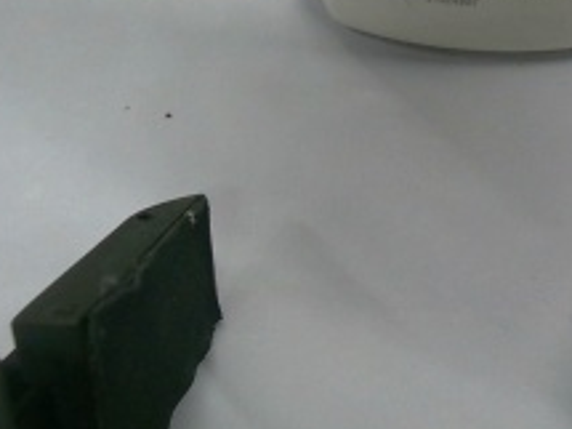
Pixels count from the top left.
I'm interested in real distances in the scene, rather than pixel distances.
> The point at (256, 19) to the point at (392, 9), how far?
Looks like 3.6 centimetres.
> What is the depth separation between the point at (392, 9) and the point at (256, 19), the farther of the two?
by 2.2 centimetres
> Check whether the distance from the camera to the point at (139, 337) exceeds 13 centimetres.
no
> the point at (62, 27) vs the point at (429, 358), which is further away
Probably the point at (62, 27).
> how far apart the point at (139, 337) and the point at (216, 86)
Around 7.1 centimetres, point to point.
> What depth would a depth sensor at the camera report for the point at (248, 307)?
The depth is 10.7 centimetres.
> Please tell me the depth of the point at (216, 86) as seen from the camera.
Close to 12.9 centimetres.
